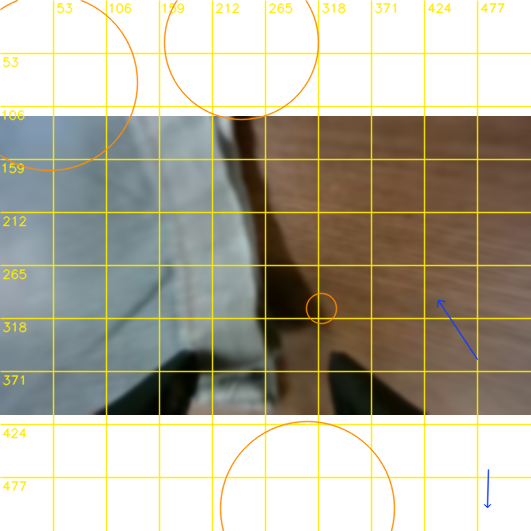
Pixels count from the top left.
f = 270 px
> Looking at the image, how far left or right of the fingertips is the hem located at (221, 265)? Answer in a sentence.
The left-right offset of the hem located at (221, 265) with respect to the end effector is 19mm to the left.
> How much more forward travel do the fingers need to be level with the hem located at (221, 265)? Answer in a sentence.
Measured along the approach axis, the fingertips are short of the hem located at (221, 265) by 40mm.
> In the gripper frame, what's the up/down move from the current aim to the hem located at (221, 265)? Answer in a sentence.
In the wrist camera image, the vertical offset of the hem located at (221, 265) from the gripper's pointing line is 19mm up.
